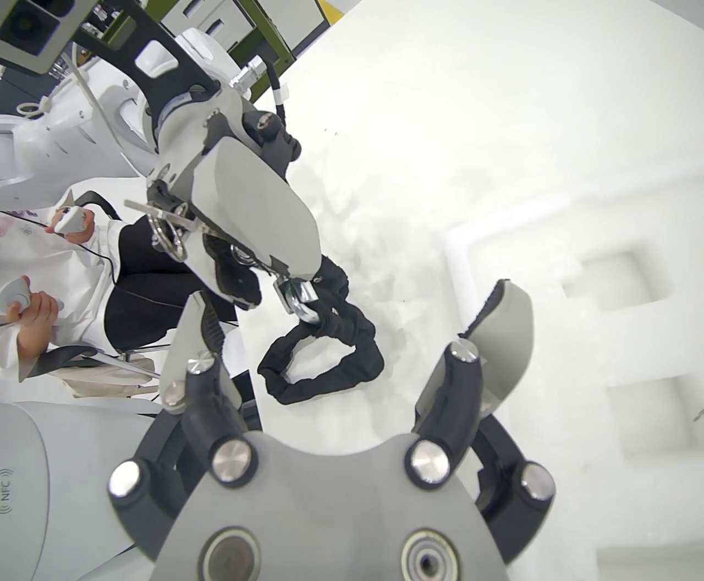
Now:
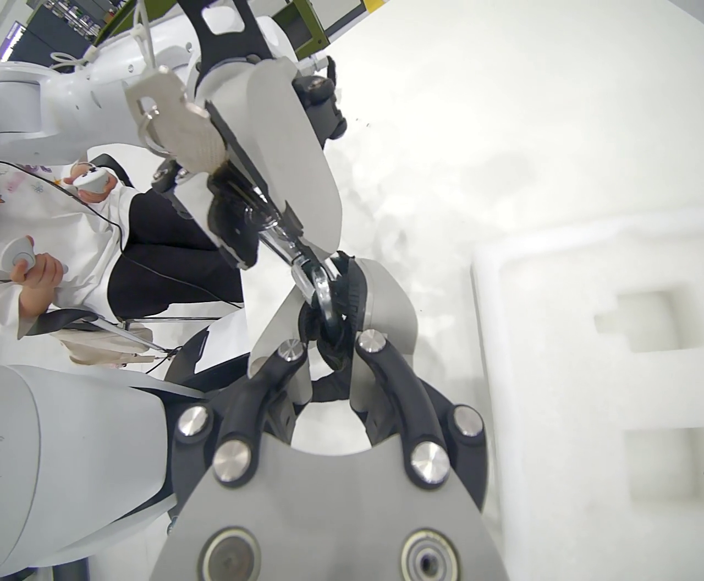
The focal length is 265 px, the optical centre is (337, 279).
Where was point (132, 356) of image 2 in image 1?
[136, 388]
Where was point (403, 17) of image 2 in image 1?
[359, 29]
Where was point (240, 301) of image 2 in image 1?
[234, 320]
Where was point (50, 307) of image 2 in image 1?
[49, 346]
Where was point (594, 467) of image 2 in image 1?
[581, 427]
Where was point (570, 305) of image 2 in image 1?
[537, 275]
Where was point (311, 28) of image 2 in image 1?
[276, 49]
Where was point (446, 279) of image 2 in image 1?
[423, 268]
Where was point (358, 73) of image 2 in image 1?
[323, 86]
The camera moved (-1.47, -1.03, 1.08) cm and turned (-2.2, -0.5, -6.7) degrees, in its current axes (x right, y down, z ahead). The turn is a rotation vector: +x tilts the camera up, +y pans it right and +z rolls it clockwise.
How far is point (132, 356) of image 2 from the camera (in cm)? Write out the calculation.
In image 1: (136, 388)
Lens distortion: small
With the camera's turn undone = (136, 388) rotated by (2.2, 0.5, 6.7) degrees = (132, 352)
Disparity in y = 352 - 356 = -4 px, too small to triangulate
Depth: about 102.8 cm
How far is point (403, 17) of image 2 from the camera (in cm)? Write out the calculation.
In image 1: (359, 29)
Lens distortion: too large to triangulate
Depth: about 37.1 cm
